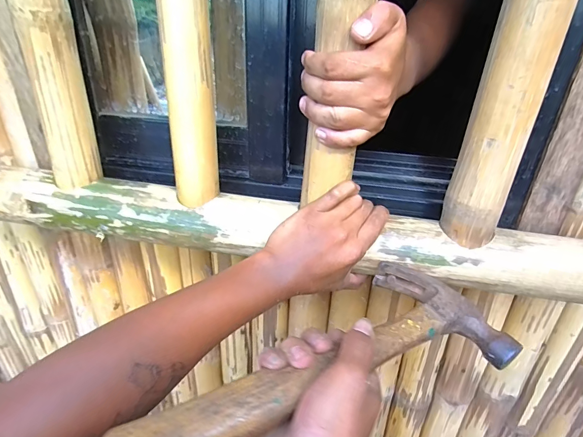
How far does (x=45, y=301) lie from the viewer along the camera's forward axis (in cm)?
68.4

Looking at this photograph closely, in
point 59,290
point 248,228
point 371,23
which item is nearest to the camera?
point 371,23

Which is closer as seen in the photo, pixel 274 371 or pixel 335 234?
pixel 274 371

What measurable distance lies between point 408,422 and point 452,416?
0.072m

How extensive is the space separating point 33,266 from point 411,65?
683 mm

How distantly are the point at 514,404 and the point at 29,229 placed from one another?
2.699 feet

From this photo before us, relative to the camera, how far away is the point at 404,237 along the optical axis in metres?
0.376

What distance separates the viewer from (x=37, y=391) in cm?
21.8

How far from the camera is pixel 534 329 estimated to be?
464 mm

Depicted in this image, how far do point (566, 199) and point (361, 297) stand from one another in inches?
10.85

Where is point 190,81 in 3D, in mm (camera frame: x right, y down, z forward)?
(-98, -132, 358)

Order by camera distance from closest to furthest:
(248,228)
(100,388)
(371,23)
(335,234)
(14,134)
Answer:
1. (100,388)
2. (371,23)
3. (335,234)
4. (248,228)
5. (14,134)

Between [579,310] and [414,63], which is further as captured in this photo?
[579,310]

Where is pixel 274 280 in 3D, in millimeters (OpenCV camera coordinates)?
(-16, 61, 347)

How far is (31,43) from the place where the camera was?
0.375 m

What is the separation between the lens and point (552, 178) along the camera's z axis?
14.98 inches

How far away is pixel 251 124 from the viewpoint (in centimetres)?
44.0

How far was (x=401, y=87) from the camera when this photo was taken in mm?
357

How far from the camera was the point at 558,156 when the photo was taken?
370 millimetres

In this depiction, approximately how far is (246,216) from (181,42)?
0.179 meters

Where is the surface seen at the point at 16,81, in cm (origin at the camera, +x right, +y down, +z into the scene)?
(-36.1, -17.9, 48.9)

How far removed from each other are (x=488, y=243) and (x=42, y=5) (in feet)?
1.638

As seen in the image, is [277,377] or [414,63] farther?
[414,63]
